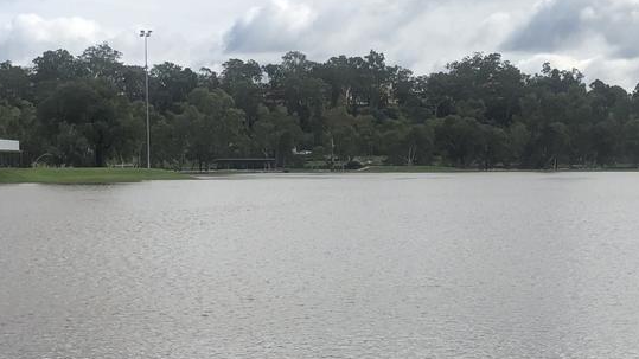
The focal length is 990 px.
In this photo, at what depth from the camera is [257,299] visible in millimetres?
20827

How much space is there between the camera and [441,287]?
22492 millimetres

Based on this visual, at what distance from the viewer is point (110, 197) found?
208ft

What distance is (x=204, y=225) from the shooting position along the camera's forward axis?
40.1 metres
